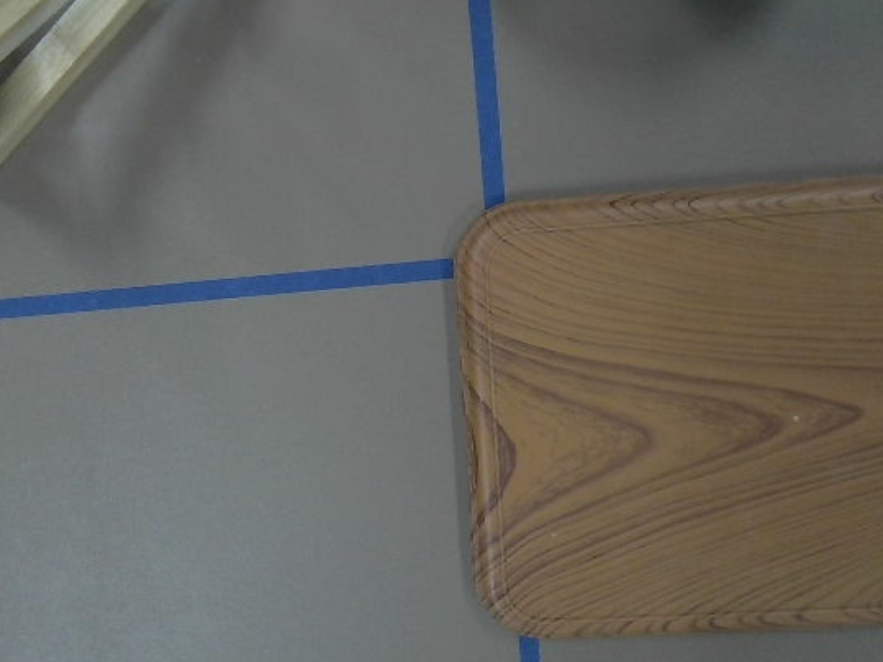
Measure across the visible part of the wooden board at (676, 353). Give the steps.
Physical span ≈ 21.3 cm
Edges: (669, 194), (689, 630)
Apparent span = √((689 - 669)² + (630 - 194)²) = 436 px
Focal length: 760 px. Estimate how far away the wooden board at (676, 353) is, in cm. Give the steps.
Depth = focal length · physical span / apparent span = 760 · 21.3 / 436 = 37.1 cm
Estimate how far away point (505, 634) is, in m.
0.392
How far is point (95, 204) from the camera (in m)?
0.385
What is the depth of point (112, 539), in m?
0.405
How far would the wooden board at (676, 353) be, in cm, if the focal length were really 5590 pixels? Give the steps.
Depth = focal length · physical span / apparent span = 5590 · 21.3 / 436 = 273.1 cm
